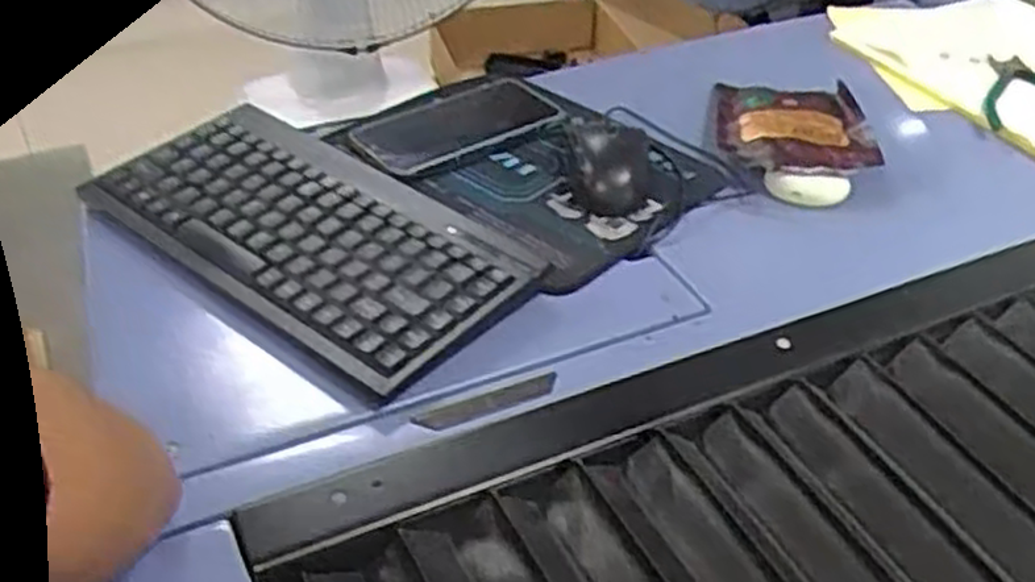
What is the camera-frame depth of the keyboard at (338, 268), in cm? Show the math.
Edge pixels: (79, 188), (543, 268)
Real size parallel to the image plane: about 30.5 cm
Apparent size = sqrt((543 - 79)^2 + (268 - 188)^2) = 471 px
Focal length: about 970 px
Depth = focal length * real size / apparent size = 970 * 30.5 / 471 = 62.8 cm
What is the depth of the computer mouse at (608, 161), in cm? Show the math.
Edge pixels: (607, 117), (607, 217)
Real size parallel to the image plane: about 7.2 cm
Apparent size = 217 - 117 = 100 px
Depth = focal length * real size / apparent size = 970 * 7.2 / 100 = 69.8 cm
